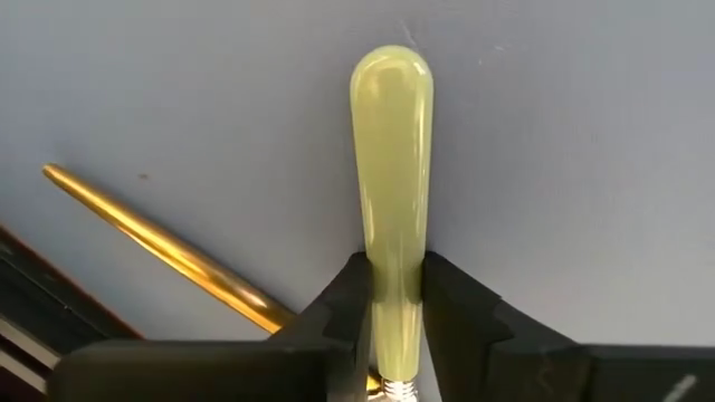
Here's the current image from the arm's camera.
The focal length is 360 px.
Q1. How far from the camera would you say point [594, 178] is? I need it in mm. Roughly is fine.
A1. approx. 93 millimetres

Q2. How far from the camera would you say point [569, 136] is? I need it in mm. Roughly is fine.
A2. approx. 89 millimetres

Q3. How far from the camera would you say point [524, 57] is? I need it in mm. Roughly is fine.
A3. approx. 82 millimetres

